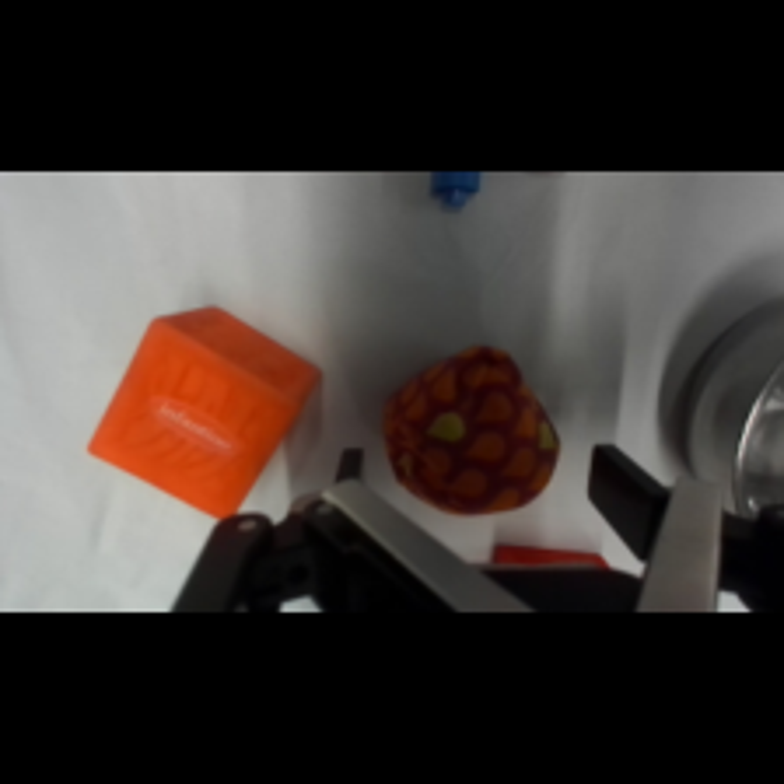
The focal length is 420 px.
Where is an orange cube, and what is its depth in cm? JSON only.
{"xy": [201, 407], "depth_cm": 14.3}
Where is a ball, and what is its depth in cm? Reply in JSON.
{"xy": [470, 432], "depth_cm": 15.1}
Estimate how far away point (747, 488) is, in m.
0.198
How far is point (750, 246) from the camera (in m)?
0.183
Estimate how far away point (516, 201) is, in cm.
17.7
